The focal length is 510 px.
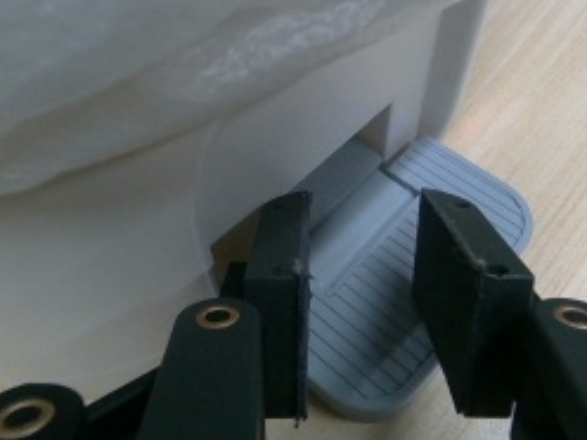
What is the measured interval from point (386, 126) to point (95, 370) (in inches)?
2.78

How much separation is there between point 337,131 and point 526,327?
4.3 centimetres

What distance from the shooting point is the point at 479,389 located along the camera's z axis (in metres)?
0.07

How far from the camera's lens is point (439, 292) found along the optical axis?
0.09m

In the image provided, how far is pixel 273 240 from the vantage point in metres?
0.08

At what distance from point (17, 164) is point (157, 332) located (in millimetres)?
48

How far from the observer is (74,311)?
0.226 feet

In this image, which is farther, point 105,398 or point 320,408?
point 320,408

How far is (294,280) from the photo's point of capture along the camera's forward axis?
0.07 meters

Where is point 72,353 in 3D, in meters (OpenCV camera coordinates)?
(-0.034, 0.021, 0.081)

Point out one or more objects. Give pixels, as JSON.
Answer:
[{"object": "grey ribbed pedal", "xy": [495, 206]}]

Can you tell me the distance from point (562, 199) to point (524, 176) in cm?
1.2

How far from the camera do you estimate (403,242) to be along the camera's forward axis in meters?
0.10

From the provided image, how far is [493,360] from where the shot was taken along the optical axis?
0.07 metres

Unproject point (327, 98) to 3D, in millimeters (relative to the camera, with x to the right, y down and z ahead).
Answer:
(5, -19, 79)

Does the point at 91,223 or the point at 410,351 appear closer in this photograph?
the point at 91,223

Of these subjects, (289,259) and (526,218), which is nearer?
(289,259)

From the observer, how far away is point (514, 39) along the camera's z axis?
17.3cm
